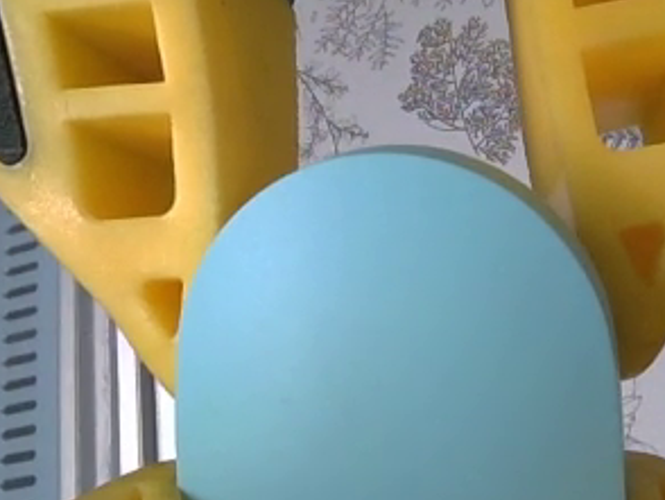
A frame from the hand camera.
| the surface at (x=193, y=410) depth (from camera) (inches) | 3 |
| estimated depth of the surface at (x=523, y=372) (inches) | 3 |
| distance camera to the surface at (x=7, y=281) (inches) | 17 |
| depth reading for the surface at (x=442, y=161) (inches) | 3 |
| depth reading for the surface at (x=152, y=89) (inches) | 3 |
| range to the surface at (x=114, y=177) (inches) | 4 |
